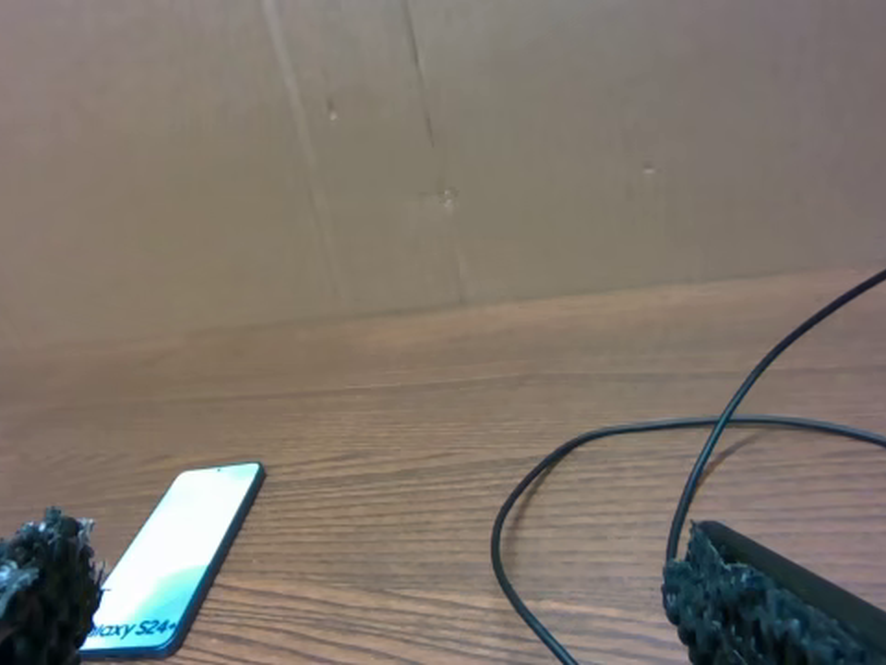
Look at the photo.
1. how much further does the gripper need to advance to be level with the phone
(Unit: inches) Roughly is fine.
8 in
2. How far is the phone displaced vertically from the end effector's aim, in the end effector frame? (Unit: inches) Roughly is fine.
down by 9 in
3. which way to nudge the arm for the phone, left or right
left
